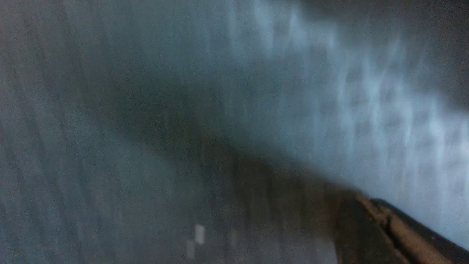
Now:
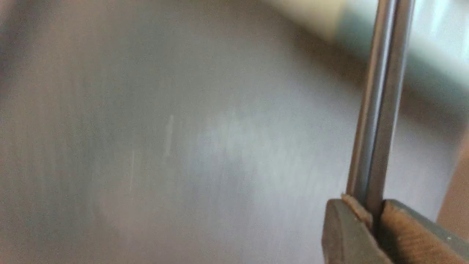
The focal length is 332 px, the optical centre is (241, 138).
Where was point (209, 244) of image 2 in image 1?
out of view
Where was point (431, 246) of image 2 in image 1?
on the gripper
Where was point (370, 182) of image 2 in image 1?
moved
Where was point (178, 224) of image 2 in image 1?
out of view
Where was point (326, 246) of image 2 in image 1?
on the gripper
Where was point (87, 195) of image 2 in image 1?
out of view
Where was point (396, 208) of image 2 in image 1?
on the gripper
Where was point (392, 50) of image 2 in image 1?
moved
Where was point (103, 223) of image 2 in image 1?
out of view
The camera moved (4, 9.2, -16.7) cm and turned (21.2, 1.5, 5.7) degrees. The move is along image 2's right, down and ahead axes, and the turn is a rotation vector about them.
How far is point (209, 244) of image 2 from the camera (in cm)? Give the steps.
In image 1: out of view, so can't triangulate
Depth ≈ 26.2 cm
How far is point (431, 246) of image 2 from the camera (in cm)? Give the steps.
In image 1: it moves with the camera, so can't triangulate
Depth ≈ 8.1 cm
